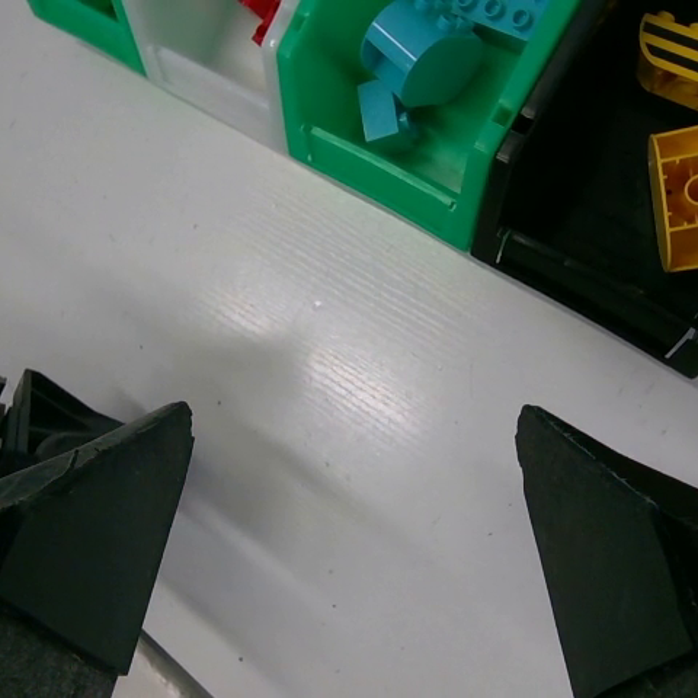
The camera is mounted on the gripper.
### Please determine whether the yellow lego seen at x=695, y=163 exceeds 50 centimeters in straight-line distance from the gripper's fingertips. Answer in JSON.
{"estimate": false}

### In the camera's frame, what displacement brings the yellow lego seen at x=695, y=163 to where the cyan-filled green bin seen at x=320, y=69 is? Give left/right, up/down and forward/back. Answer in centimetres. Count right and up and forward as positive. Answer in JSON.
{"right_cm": -16.4, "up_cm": 6.3, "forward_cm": 4.7}

